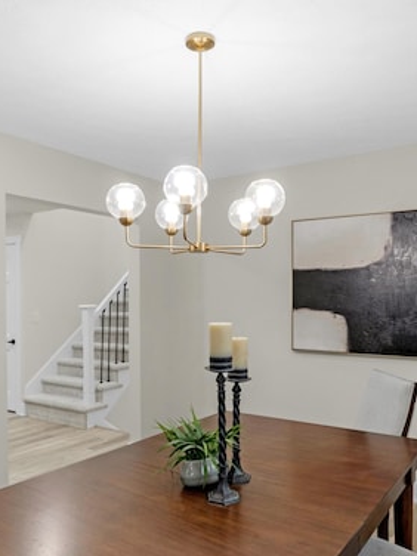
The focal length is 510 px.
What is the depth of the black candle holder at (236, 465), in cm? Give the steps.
Opposite edges: (240, 370), (239, 487)
True span: about 38.9 cm
Span in the image = sqrt((240 - 239)^2 + (487 - 370)^2) = 117 px
Depth = focal length * true span / span in the image = 510 * 38.9 / 117 = 169.6 cm
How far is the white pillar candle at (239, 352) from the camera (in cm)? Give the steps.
Opposite edges: (240, 336), (239, 372)
True span: about 11.7 cm
Span in the image = sqrt((240 - 239)^2 + (372 - 336)^2) = 36 px
Depth = focal length * true span / span in the image = 510 * 11.7 / 36 = 165.8 cm
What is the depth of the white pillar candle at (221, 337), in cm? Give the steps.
Opposite edges: (220, 322), (220, 358)
True span: about 11.2 cm
Span in the image = 358 - 322 = 36 px
Depth = focal length * true span / span in the image = 510 * 11.2 / 36 = 158.7 cm
